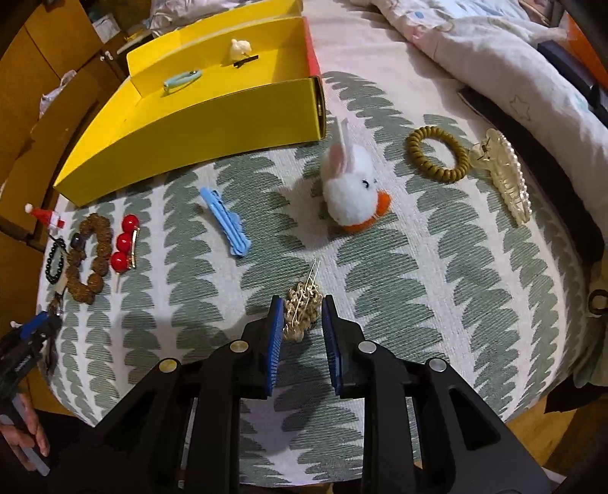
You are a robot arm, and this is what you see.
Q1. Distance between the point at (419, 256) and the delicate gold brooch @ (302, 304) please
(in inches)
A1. 3 inches

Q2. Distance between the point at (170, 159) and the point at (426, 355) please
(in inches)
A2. 9 inches

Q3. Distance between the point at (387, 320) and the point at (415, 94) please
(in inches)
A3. 9 inches

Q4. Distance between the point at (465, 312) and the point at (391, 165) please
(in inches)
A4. 5 inches

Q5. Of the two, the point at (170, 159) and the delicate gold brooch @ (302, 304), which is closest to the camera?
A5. The delicate gold brooch @ (302, 304)

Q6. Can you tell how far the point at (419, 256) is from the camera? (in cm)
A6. 13 centimeters

